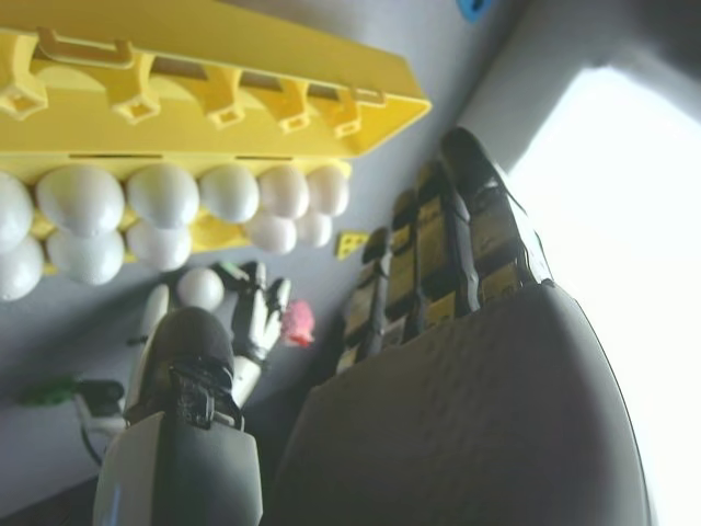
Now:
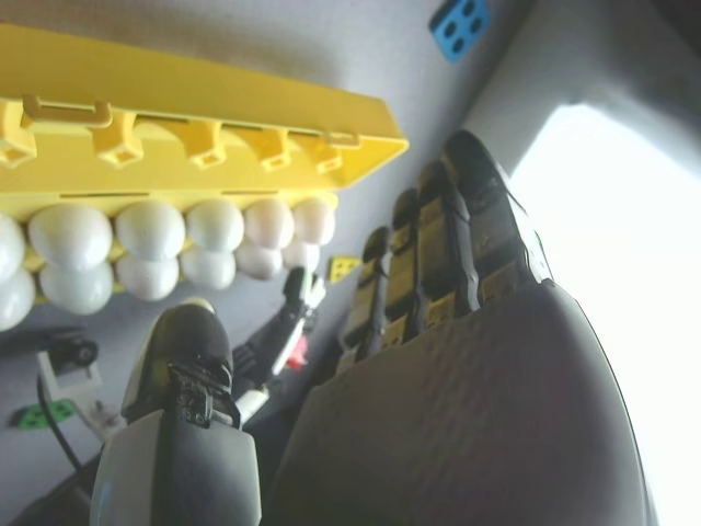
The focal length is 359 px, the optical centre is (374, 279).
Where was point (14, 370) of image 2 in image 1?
[20, 348]
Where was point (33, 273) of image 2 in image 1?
[40, 240]
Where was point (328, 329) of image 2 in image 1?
[335, 306]
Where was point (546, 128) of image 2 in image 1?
[567, 93]
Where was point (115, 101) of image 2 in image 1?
[136, 40]
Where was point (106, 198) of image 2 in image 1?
[118, 160]
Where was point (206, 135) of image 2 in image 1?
[225, 88]
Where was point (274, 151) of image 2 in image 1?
[293, 111]
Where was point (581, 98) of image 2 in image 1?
[605, 60]
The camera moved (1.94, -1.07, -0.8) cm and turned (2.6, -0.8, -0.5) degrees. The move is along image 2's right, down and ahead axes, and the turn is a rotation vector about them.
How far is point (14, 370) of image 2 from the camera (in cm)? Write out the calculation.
Match in image 1: (20, 348)
Lens distortion: too large to triangulate
Depth ≈ 31.9 cm
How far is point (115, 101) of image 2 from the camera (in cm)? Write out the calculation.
Match in image 1: (136, 40)
Lens distortion: small
With the camera's turn undone = (136, 40) rotated by (-2.6, 0.8, 0.5) degrees = (152, 63)
Shift in y = 63 - 101 = -38 px
Pixels from centre = 63 - 279 = -216 px
Depth = (focal length · move down - pixels from centre · move ahead) / shift = (359 · (-1.07) - (-216) · (-0.8)) / (-38) = (-384.13 - 172.8) / (-38) = -556.93 / (-38) = 14.7 cm
